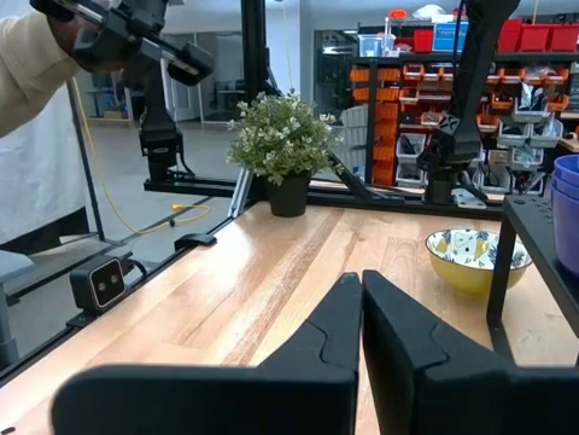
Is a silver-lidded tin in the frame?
no
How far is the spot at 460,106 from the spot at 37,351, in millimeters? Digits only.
676
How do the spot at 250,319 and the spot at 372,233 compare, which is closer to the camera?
spot at 250,319
